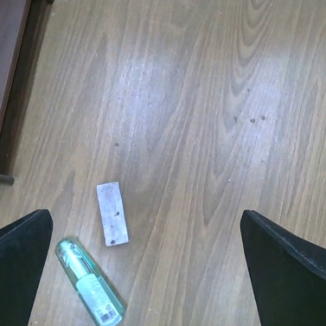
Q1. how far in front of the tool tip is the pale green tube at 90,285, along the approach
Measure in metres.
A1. The approach-axis offset between the TCP and the pale green tube at 90,285 is 0.032 metres.

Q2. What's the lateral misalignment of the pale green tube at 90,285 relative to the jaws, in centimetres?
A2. In the left-right direction, the pale green tube at 90,285 is displaced from the claw by 5.3 centimetres to the left.

